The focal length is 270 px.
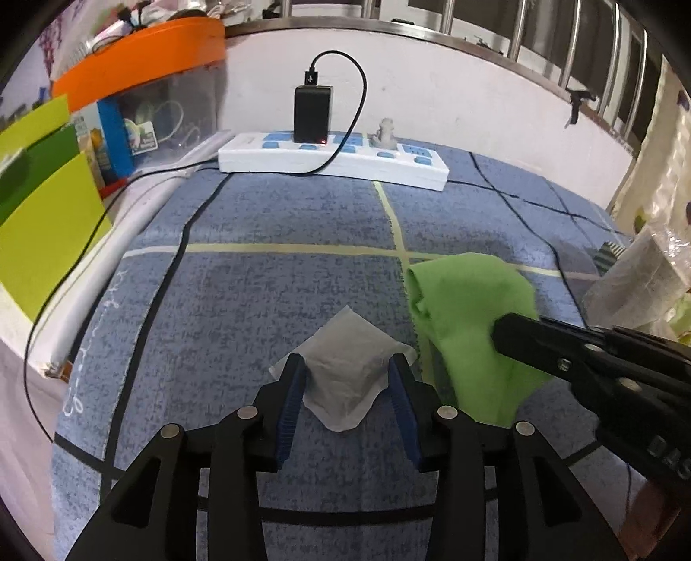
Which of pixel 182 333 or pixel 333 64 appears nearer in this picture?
pixel 182 333

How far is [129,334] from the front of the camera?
4.74 inches

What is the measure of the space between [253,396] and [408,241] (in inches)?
5.93

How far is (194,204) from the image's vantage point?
21.0 cm

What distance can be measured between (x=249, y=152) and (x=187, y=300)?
0.186 metres

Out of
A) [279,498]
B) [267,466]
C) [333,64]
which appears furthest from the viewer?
[333,64]

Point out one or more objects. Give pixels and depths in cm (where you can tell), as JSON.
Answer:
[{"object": "blue patterned cloth", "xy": [268, 276], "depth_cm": 16.1}, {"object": "orange lid", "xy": [143, 65]}, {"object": "white power strip", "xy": [336, 165], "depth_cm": 25.6}, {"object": "small grey pouch", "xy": [350, 367], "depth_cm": 12.5}]

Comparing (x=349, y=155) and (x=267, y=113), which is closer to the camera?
(x=349, y=155)

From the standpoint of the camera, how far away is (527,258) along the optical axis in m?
0.202

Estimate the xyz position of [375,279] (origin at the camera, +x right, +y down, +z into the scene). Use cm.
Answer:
(1.9, -0.9, 16.8)

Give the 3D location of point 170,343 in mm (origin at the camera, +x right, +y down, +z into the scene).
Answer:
(-97, 28, 123)

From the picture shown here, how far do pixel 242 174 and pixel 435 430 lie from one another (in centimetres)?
28.5

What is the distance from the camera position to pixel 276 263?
0.169 m

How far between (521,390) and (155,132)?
1.600 ft

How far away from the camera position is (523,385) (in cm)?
9.7

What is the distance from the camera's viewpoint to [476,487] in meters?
0.044

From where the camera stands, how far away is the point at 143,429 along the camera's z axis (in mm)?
89

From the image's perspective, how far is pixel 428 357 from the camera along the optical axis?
0.444 ft
